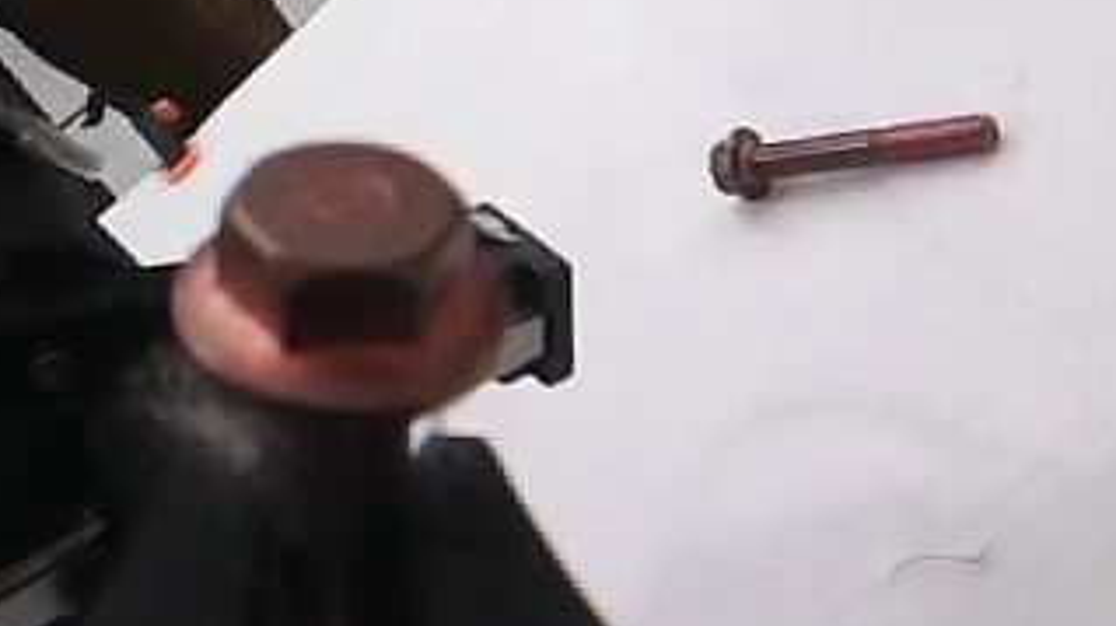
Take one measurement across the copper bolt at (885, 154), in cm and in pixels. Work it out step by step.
Real span ~ 6.6 cm
Edge pixels: (711, 166), (994, 148)
Apparent span = sqrt((994 - 711)**2 + (166 - 148)**2) = 284 px
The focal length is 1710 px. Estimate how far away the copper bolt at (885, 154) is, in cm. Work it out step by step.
Depth = focal length * real span / apparent span = 1710 * 6.6 / 284 = 39.7 cm
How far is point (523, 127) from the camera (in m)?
0.52
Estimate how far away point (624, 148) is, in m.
0.48
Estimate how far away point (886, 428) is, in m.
0.36
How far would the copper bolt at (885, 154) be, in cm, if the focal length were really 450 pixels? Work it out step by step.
Depth = focal length * real span / apparent span = 450 * 6.6 / 284 = 10.5 cm
